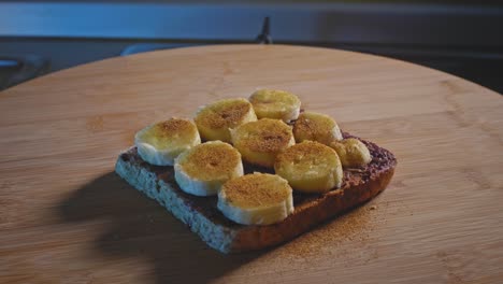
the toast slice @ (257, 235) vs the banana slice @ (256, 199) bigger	the toast slice
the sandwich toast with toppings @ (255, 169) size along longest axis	13.0 cm
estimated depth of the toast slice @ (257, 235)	39.4 cm
